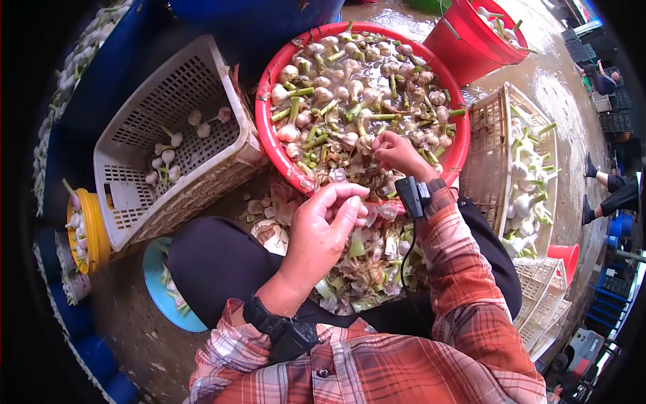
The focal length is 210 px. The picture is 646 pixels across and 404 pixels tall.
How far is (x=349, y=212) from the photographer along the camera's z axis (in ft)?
0.78

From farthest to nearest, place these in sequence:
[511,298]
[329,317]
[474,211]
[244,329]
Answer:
[474,211]
[329,317]
[511,298]
[244,329]

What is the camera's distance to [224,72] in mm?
311

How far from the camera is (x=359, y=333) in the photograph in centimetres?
29.3

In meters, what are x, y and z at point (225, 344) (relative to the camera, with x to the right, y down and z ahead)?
(-0.150, 0.183, 0.194)

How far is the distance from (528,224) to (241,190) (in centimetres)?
88.7

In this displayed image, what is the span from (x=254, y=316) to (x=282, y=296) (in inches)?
1.82

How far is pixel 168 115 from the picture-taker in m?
0.48

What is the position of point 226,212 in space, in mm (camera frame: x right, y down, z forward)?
(-374, 25, 612)

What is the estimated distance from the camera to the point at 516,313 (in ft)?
0.79

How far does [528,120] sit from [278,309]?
82.6 centimetres

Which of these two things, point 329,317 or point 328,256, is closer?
point 328,256

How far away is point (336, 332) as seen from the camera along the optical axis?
0.912 ft

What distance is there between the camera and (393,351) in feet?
0.63

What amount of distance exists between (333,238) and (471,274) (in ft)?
0.67

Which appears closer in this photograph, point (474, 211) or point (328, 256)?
point (328, 256)

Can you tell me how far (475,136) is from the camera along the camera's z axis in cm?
57.6

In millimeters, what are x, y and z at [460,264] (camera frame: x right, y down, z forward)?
(181, 89, 265)

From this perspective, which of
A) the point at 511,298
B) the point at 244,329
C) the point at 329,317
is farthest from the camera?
the point at 329,317

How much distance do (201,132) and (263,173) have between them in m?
0.28

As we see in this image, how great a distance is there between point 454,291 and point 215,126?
799 mm

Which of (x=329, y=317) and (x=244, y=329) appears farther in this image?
(x=329, y=317)

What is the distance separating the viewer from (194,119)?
54.5 cm
